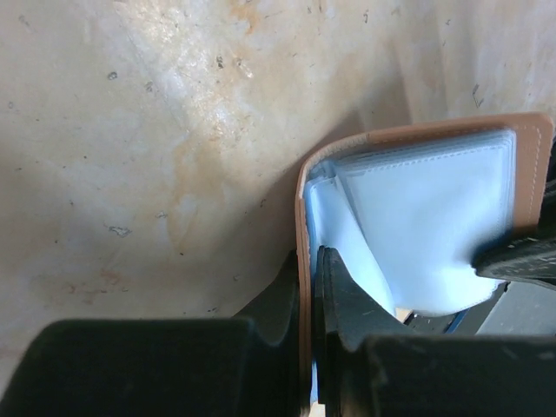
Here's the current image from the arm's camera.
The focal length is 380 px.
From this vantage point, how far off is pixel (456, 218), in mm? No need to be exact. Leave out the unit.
136
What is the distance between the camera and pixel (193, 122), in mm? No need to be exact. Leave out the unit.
108
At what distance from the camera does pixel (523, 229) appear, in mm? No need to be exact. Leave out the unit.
140
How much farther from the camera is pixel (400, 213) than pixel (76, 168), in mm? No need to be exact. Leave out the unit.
42
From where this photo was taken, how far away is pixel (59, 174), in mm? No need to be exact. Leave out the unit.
94
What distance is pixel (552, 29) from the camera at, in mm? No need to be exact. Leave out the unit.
228
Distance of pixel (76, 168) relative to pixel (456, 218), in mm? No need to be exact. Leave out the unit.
124
